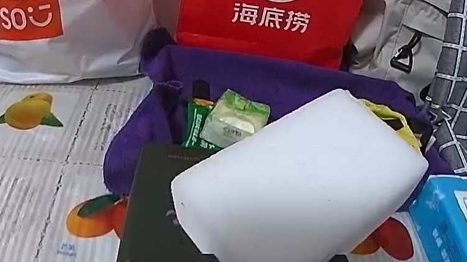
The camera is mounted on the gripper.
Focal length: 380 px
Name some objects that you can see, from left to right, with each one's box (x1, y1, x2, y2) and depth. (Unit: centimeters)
1. purple fabric basket: [104, 28, 452, 195], 49.3 cm
2. green plastic packet: [200, 89, 270, 147], 37.7 cm

